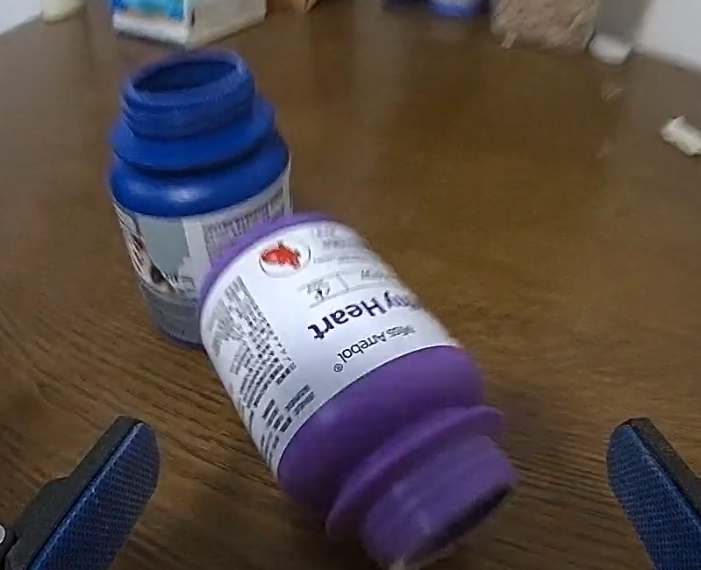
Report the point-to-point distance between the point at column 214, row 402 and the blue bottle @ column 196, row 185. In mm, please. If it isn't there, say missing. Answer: 77
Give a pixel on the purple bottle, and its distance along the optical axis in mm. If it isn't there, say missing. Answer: column 345, row 368, 123 millimeters
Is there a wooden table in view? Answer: Yes.
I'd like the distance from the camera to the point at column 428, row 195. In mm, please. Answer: 274
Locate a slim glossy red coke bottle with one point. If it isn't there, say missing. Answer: missing
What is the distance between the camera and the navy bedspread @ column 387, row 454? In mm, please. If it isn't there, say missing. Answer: missing
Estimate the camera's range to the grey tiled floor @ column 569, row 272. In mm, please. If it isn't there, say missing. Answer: missing
